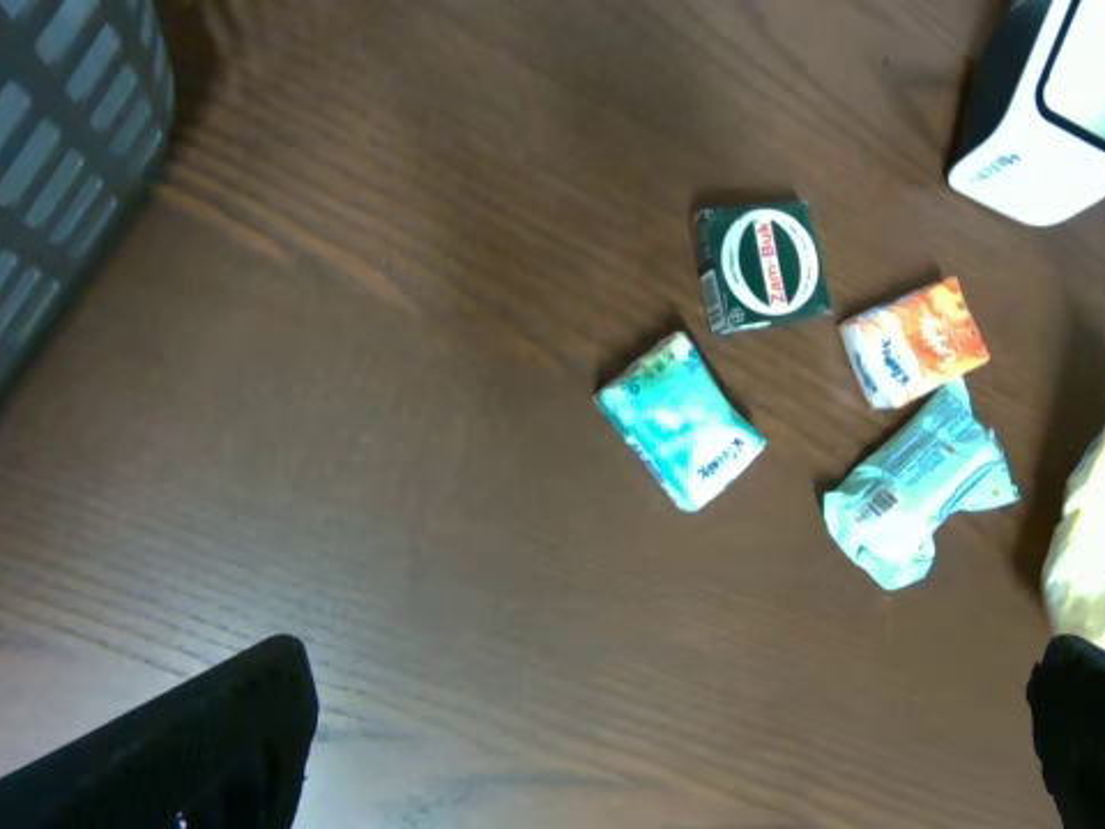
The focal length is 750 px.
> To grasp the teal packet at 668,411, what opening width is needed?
around 5.0 centimetres
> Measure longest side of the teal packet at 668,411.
around 7.6 centimetres
